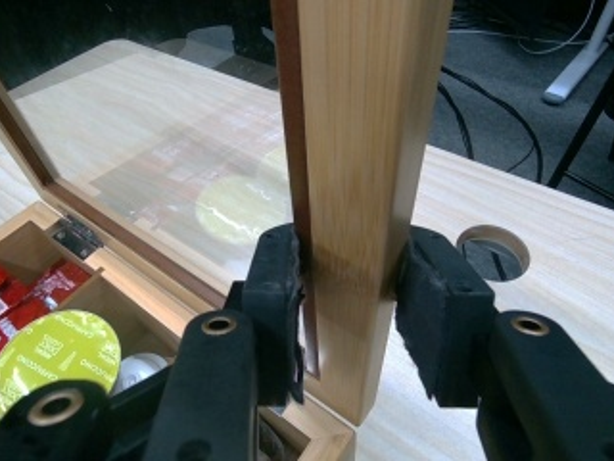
Prompt: How distant is the surface at (492, 114) from the surface at (367, 244), in cm?
Response: around 153.9 cm

Prompt: Is the surface at (511, 216) out past 23 cm from the camera? Return a boolean.
Response: true

Prompt: Measure how far the surface at (511, 216) and the surface at (202, 354) are from each other. Answer in cm.
Response: around 30.8 cm

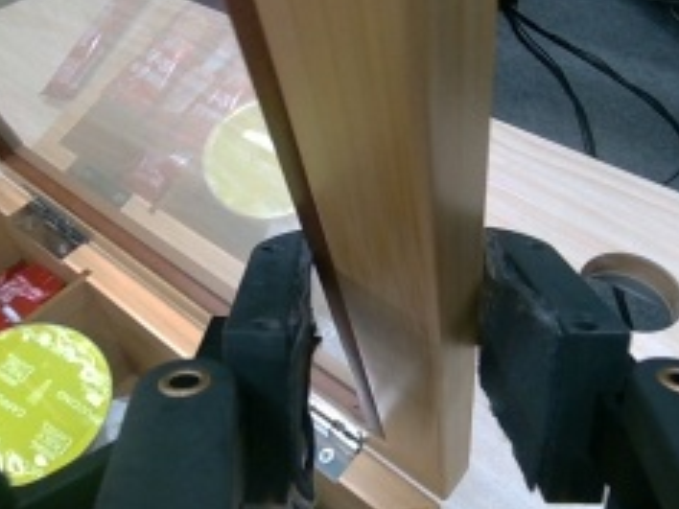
Prompt: How distant is the surface at (536, 467) from the surface at (24, 447), in cm?
Response: around 16.8 cm

Prompt: Is the surface at (553, 90) out past 80 cm from the camera? Return a boolean.
Response: true

Prompt: Measure how far the surface at (648, 352) and the surface at (297, 429) are from each other. Answer in cm.
Response: around 25.7 cm

